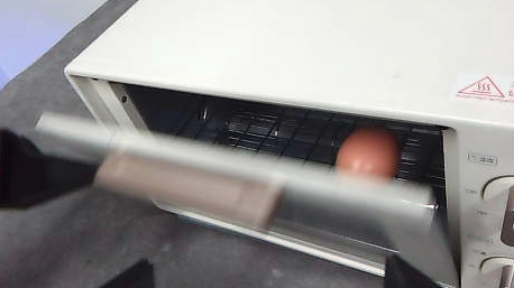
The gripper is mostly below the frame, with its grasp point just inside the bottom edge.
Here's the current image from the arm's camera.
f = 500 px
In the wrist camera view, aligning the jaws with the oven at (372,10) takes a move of 6.8 cm to the right and 3.9 cm up.
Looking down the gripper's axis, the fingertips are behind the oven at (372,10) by 23.9 cm.
